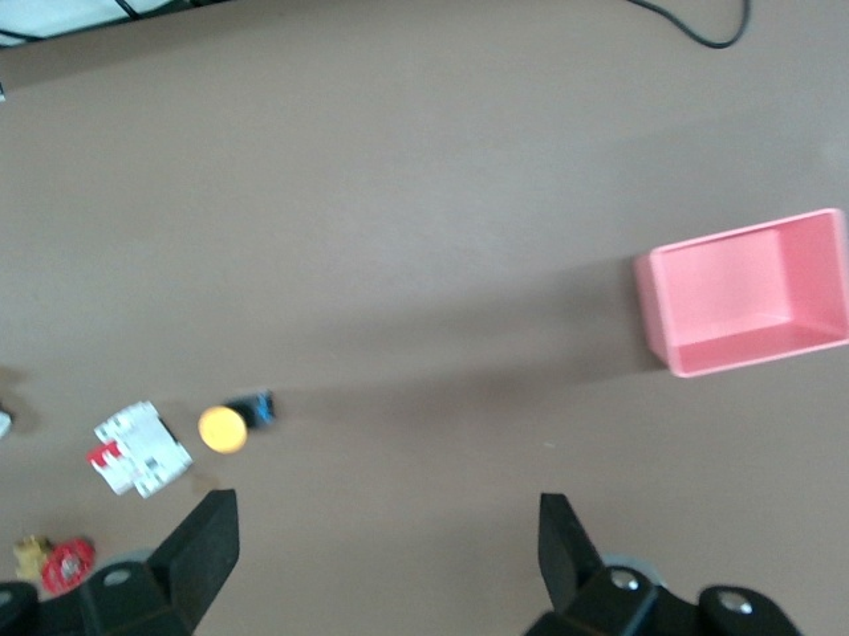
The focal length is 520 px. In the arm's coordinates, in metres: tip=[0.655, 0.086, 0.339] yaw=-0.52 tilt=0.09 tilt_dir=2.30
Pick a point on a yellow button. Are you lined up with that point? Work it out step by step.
Yellow button: pixel (222, 427)
Spot straight below the gripper: (443, 351)
Gap right in the picture ≈ -0.188 m
Gap up in the picture ≈ -0.054 m
Picture right, in the arm's axes = (cos(yaw), sin(yaw)) = (cos(-0.52), sin(-0.52)) = (0.868, -0.497)
Picture up, in the arm's axes = (-sin(yaw), cos(yaw)) = (0.497, 0.868)
Move = gap right × picture right + gap up × picture up = -0.188 × (0.868, -0.497) + (-0.054) × (0.497, 0.868) = (-0.190, 0.047) m
Target = tip + move = (0.655, 0.086) + (-0.190, 0.047) = (0.465, 0.133) m
Length of the move = √((-0.190)² + 0.047²) = 0.196 m
Lined up (within 0.02 m)? 0.196 ≥ 0.02, so no
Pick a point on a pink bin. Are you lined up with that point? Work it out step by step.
Pink bin: pixel (752, 294)
Spot straight below the gripper: (443, 351)
Gap right in the picture ≈ 0.289 m
Gap up in the picture ≈ 0.053 m
Picture right, in the arm's axes = (cos(yaw), sin(yaw)) = (cos(-0.52), sin(-0.52)) = (0.868, -0.497)
Picture up, in the arm's axes = (-sin(yaw), cos(yaw)) = (0.497, 0.868)
Move = gap right × picture right + gap up × picture up = 0.289 × (0.868, -0.497) + 0.053 × (0.497, 0.868) = (0.277, -0.098) m
Target = tip + move = (0.655, 0.086) + (0.277, -0.098) = (0.932, -0.012) m
Length of the move = √(0.277² + (-0.098)²) = 0.294 m
Lined up (within 0.02 m)? 0.294 ≥ 0.02, so no
